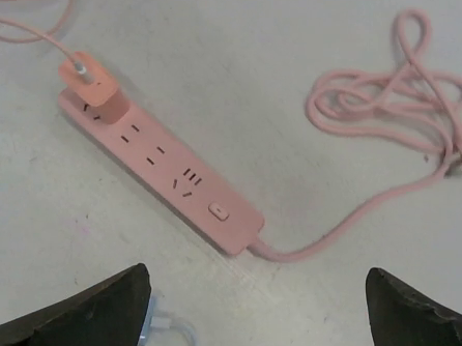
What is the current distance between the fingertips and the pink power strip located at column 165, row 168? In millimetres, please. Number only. 224
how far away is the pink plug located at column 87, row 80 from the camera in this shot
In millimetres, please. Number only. 299
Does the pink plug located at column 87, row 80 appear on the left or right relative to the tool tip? left
